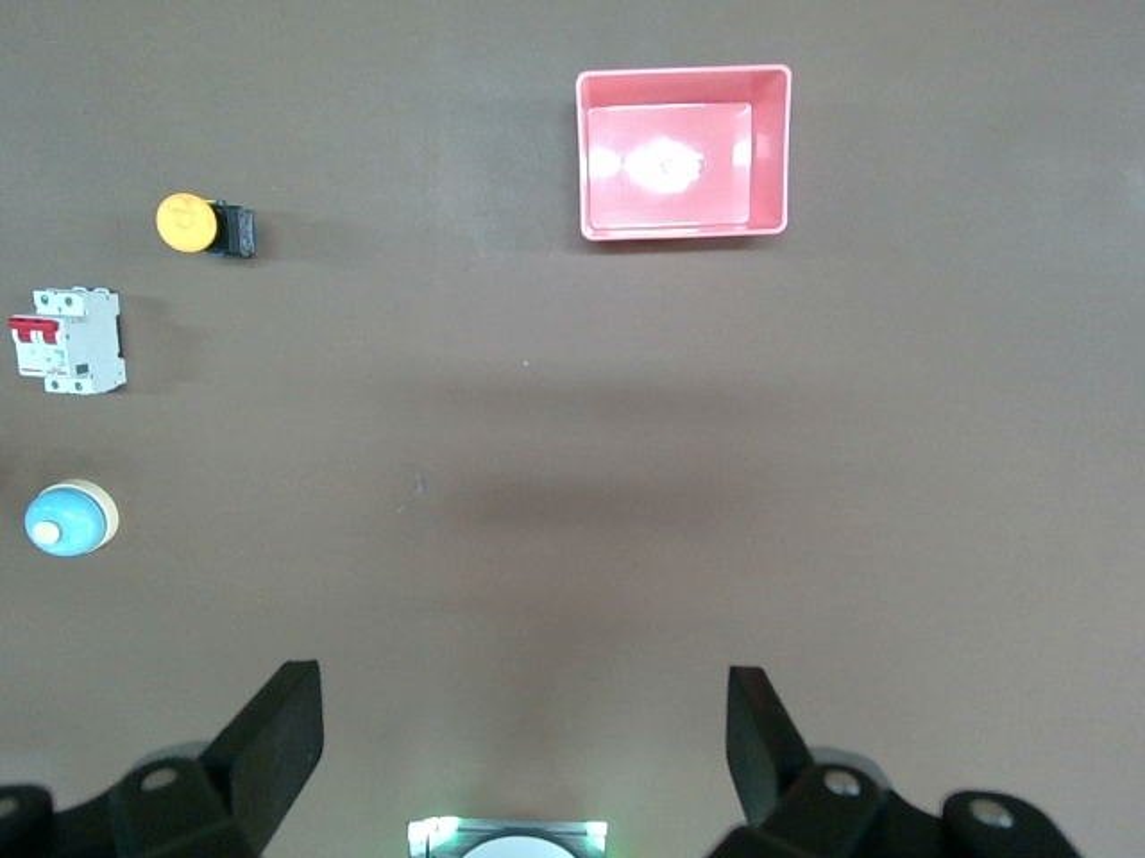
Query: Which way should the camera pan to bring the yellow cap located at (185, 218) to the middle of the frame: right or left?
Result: left
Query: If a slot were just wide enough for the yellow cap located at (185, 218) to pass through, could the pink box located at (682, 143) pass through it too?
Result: no
